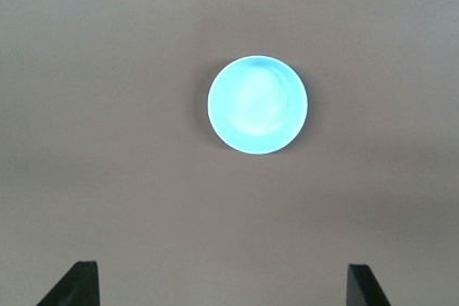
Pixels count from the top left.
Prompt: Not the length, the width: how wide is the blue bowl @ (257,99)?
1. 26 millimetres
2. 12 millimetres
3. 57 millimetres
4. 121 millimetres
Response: 4.

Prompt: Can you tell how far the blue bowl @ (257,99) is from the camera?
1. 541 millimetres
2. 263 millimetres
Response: 1.

